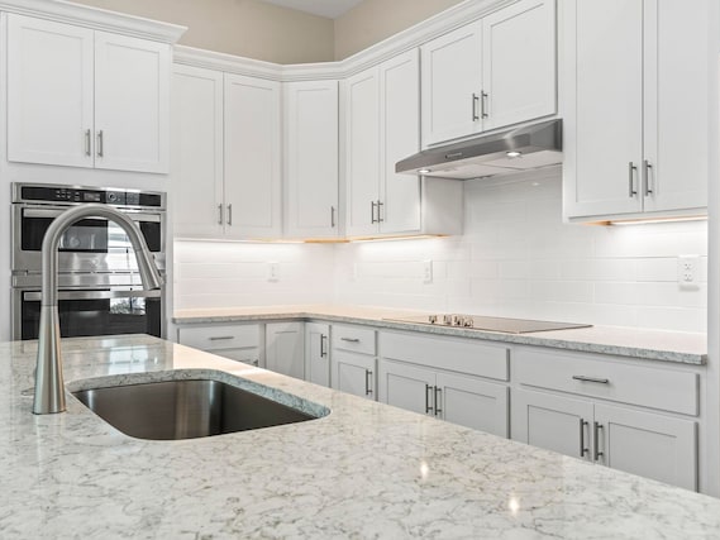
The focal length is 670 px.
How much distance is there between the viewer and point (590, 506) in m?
0.76

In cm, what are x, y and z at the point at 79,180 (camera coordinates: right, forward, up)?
(-148, 350, 47)

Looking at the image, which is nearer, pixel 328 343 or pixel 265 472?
pixel 265 472

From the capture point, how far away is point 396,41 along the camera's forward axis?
3889 mm

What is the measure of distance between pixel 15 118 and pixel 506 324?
263cm

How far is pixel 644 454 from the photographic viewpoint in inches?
89.5

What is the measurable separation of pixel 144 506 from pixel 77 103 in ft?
10.5

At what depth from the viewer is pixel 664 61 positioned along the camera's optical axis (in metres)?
2.52

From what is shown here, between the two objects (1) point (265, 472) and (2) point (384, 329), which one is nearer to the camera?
(1) point (265, 472)

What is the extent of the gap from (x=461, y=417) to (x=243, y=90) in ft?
8.27

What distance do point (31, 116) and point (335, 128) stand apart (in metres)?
1.83

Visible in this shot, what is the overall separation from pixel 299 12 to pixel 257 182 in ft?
5.13

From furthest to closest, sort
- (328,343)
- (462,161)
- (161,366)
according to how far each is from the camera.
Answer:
(328,343) > (462,161) > (161,366)

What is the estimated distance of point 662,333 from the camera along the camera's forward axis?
2769 millimetres

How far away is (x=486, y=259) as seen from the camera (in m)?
3.74

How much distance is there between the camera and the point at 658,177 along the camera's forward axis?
99.8 inches

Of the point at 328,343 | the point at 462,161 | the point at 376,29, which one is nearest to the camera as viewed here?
the point at 462,161

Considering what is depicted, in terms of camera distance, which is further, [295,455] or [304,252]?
[304,252]

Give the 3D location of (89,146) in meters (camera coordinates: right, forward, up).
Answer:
(-1.43, 3.50, 0.65)

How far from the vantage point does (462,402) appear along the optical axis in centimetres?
301

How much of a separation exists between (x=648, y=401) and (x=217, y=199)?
2.79 m

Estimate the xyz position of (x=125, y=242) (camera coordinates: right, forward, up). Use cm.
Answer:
(-127, 358, 15)

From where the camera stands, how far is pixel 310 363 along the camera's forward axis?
13.5 ft
